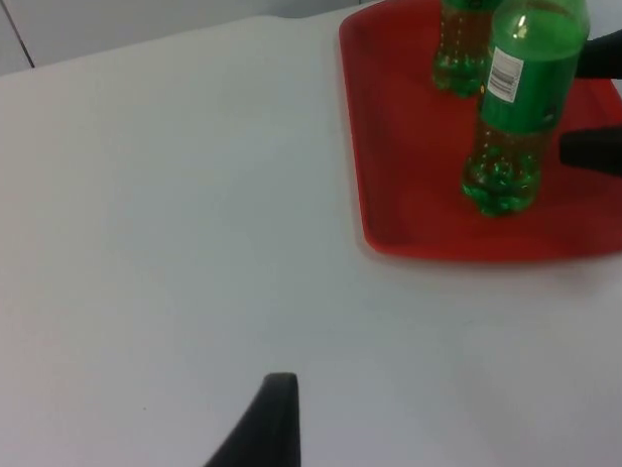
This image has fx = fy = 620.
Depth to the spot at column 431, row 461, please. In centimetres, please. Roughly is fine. 39 cm.
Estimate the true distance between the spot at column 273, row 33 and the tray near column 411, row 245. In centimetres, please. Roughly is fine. 36 cm.
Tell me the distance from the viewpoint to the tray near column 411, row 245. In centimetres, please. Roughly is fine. 48 cm.
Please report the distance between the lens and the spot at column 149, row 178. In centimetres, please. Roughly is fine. 57 cm.
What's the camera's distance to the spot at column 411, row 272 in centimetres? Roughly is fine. 48 cm.
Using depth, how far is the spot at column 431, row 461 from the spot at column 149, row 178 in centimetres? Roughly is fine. 35 cm.
